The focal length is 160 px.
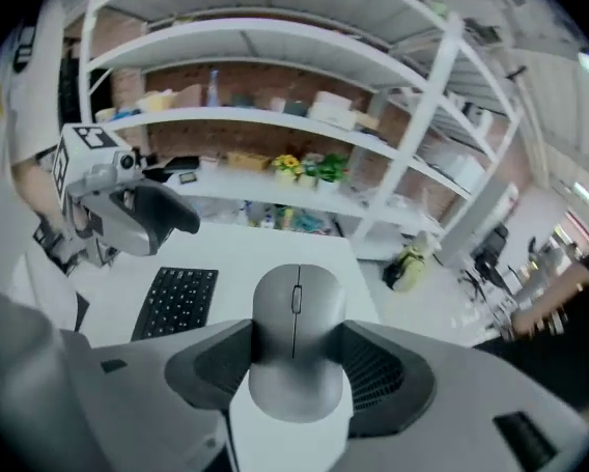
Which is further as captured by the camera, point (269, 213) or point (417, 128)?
point (269, 213)

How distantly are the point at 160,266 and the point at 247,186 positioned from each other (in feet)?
2.30

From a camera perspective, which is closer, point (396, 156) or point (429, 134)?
point (396, 156)

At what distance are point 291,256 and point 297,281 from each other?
0.880 ft

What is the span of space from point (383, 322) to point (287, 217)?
3.920ft

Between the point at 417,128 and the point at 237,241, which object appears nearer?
the point at 237,241

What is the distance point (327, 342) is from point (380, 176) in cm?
178.5

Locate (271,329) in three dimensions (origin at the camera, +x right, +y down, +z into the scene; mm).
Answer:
(-13, 52, 80)

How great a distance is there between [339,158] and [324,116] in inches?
13.03

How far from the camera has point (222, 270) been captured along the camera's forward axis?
289 millimetres

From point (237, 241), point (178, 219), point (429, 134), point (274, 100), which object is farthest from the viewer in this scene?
point (429, 134)

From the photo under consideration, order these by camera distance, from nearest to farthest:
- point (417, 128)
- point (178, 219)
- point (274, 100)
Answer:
point (178, 219), point (417, 128), point (274, 100)

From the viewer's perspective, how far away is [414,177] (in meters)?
1.47

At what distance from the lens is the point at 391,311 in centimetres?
117.9

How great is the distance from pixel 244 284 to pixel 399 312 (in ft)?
5.00

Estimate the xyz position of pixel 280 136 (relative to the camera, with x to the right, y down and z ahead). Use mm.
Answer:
(-110, -759, 1086)

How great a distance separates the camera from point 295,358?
0.07 metres

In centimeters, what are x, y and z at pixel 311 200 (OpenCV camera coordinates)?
(10.2, -21.2, 92.8)

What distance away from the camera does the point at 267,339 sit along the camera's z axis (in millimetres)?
79

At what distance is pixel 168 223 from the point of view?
16.4cm

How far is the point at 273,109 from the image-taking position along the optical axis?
2.628ft

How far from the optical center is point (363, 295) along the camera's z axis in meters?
0.31

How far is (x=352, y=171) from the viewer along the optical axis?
4.446ft
